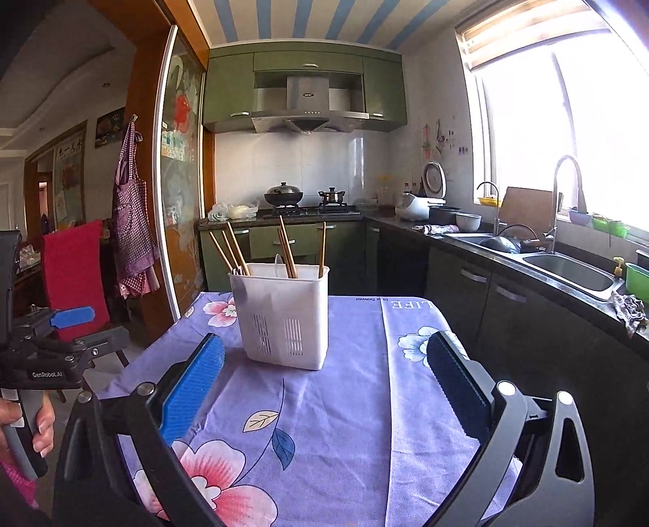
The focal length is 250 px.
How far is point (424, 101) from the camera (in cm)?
161.8
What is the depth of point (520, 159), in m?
1.013
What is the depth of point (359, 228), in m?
1.869
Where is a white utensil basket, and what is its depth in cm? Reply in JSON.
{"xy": [282, 313], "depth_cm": 34.8}
